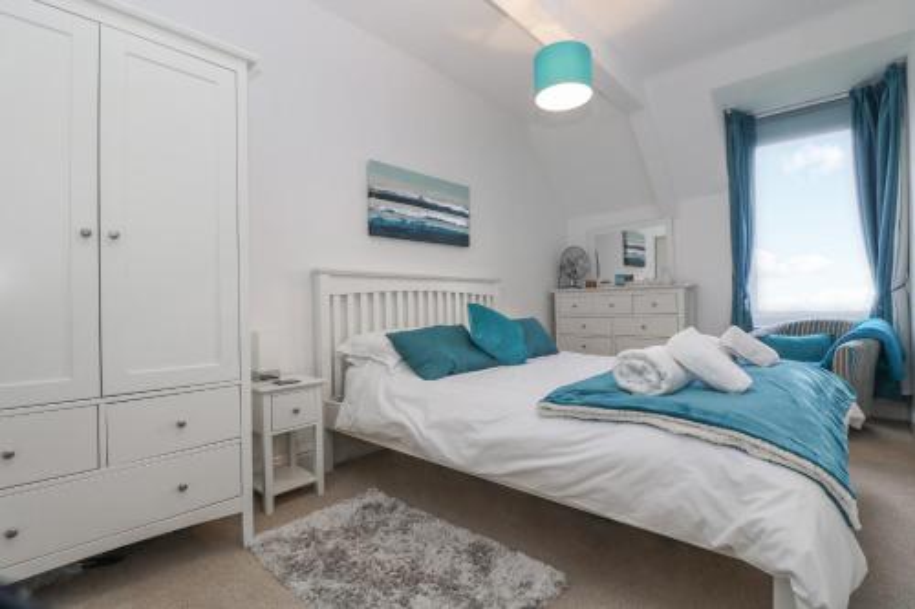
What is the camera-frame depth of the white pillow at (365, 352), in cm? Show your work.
Edges: (336, 350), (400, 356)
Real size across the view ~ 35.7 cm
Size in pixels = sqrt((400 - 336)**2 + (356 - 350)**2) = 64 px
Focal length ~ 470 px
Distance from the camera = focal length * real size / size in pixels = 470 * 35.7 / 64 = 262.2 cm
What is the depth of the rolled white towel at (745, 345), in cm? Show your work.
Edges: (721, 333), (775, 363)
Real size across the view ~ 29.8 cm
Size in pixels = sqrt((775 - 721)**2 + (363 - 333)**2) = 62 px
Distance from the camera = focal length * real size / size in pixels = 470 * 29.8 / 62 = 225.9 cm
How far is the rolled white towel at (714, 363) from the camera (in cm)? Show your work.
Edges: (686, 328), (741, 392)
Real size across the view ~ 30.4 cm
Size in pixels = sqrt((741 - 686)**2 + (392 - 328)**2) = 84 px
Distance from the camera = focal length * real size / size in pixels = 470 * 30.4 / 84 = 170.1 cm
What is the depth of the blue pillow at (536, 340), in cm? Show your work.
Edges: (530, 317), (544, 356)
Real size across the view ~ 28.7 cm
Size in pixels = sqrt((544 - 530)**2 + (356 - 317)**2) = 41 px
Distance from the camera = focal length * real size / size in pixels = 470 * 28.7 / 41 = 329.0 cm
